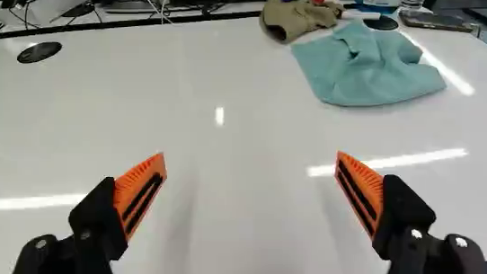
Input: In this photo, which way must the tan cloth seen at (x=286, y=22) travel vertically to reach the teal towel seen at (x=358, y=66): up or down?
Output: down
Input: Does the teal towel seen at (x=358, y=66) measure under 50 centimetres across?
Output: yes
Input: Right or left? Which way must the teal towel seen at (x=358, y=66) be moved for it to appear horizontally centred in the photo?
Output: left
